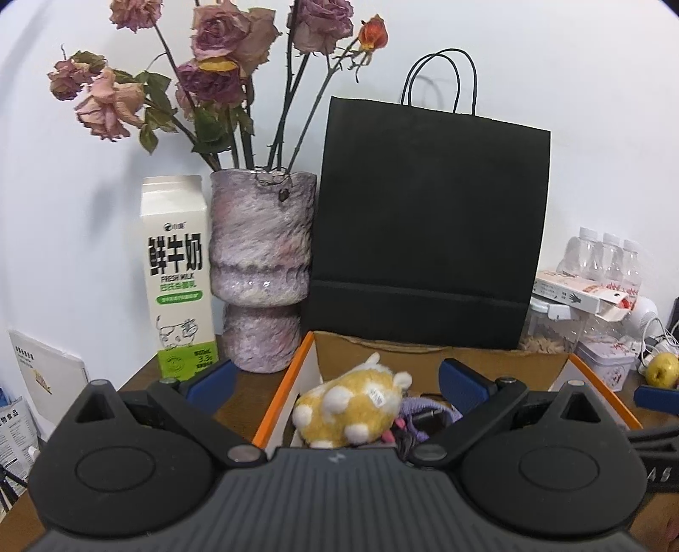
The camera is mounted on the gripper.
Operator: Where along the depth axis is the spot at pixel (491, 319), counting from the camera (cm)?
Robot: Depth: 32.7 centimeters.
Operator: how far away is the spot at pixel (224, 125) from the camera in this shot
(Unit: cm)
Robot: It's 28.7 centimeters away.
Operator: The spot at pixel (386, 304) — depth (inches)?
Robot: Roughly 13.3 inches.
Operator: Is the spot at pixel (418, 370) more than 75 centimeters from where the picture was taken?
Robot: nope
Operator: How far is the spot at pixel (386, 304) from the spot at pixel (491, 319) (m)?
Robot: Estimated: 0.122 meters.
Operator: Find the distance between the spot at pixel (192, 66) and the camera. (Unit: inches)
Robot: The depth is 7.6 inches.
